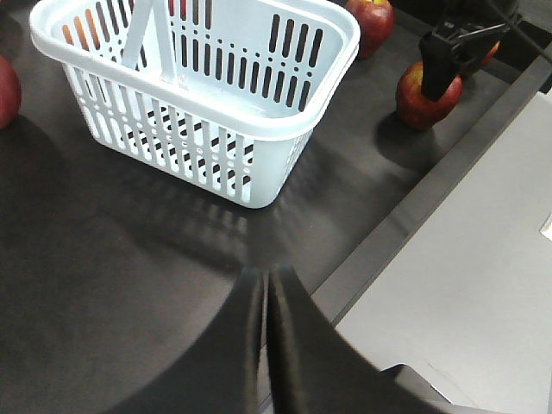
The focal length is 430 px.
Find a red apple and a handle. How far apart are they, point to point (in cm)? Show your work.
Red apple: pixel (418, 111), depth ~ 51.3 cm
Handle: pixel (136, 34), depth ~ 38.8 cm
Difference across the image ~ 30.3 cm
Depth difference = 51.3 - 38.8 = 12.5 cm
Straight-line distance = sqrt(difference across the image**2 + depth difference**2) = sqrt(30.3**2 + 12.5**2) = 32.8 cm
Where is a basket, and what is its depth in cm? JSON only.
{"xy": [211, 90], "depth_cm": 54.8}
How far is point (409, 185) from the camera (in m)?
0.498
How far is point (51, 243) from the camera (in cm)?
40.7
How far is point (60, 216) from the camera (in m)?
0.426
